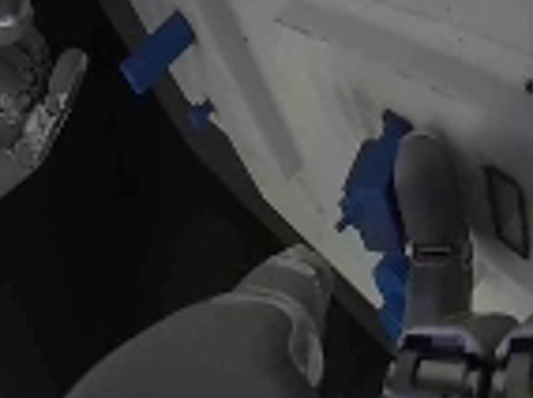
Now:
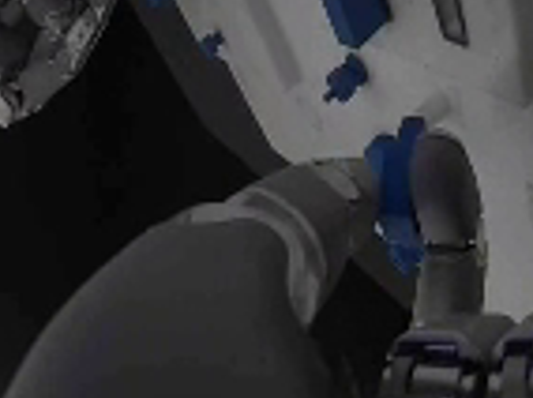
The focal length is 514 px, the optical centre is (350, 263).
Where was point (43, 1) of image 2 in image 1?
out of view
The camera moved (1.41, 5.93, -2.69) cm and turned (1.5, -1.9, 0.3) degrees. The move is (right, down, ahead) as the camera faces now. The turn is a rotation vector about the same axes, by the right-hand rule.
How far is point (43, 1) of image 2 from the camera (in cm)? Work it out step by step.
Same point in image 1: out of view, so can't triangulate
Depth ≈ 28.6 cm
